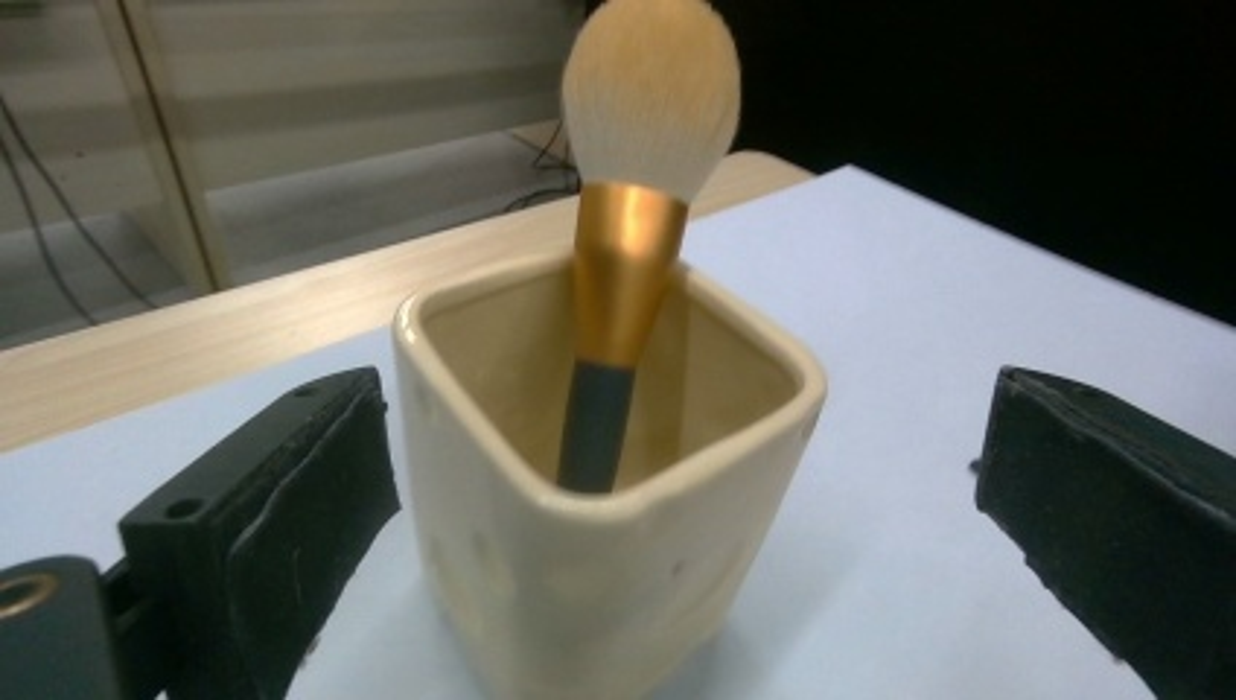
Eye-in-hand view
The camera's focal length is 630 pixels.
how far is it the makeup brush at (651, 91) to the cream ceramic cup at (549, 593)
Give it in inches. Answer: 4.5 in
